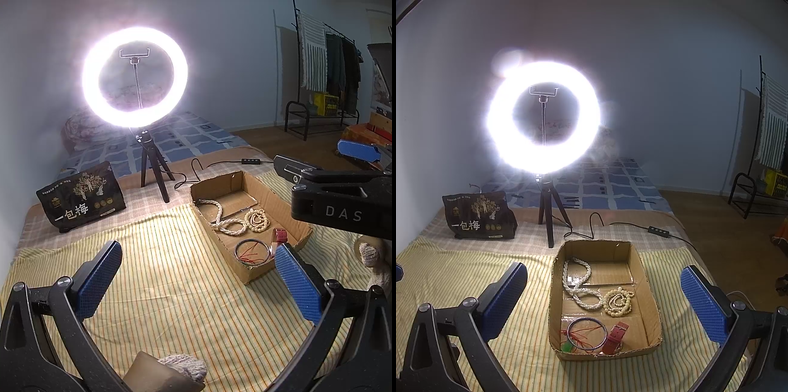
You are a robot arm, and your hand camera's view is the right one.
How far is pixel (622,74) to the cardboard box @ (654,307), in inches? roughly 68.4 inches
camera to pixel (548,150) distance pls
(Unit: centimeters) roughly 44.8 centimeters
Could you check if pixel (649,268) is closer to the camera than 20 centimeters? no
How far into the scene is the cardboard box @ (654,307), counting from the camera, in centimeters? roughly 26.5 centimeters
